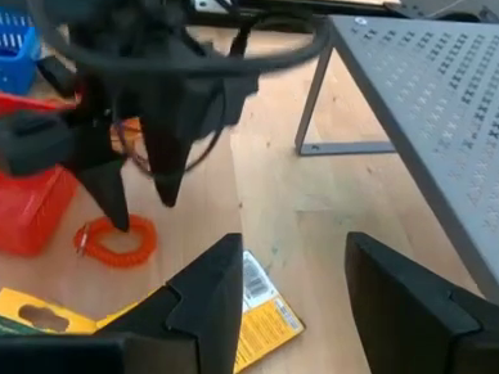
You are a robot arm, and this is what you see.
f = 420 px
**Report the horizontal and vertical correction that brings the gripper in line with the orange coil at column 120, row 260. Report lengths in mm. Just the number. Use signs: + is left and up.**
105, -103

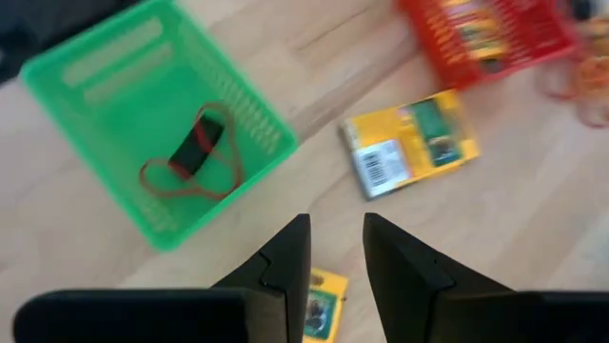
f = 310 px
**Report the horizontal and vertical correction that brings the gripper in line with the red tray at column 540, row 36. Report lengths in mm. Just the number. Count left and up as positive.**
-220, 76

